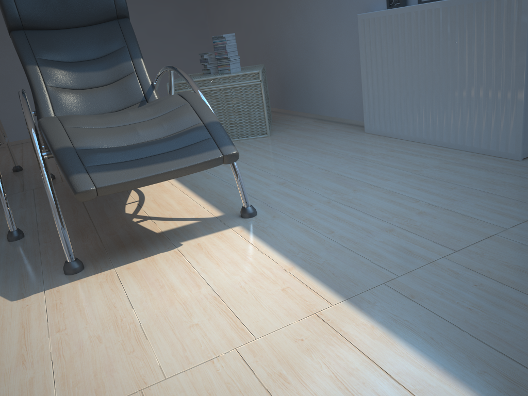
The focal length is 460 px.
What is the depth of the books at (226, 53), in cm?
363.9
